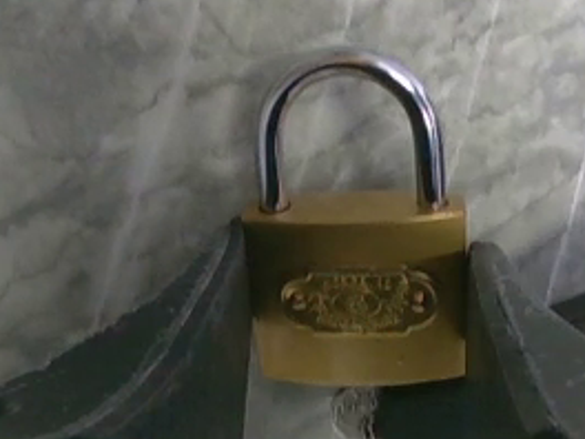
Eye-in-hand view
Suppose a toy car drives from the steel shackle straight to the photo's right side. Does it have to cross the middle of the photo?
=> no
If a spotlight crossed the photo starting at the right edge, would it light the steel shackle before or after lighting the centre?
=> before
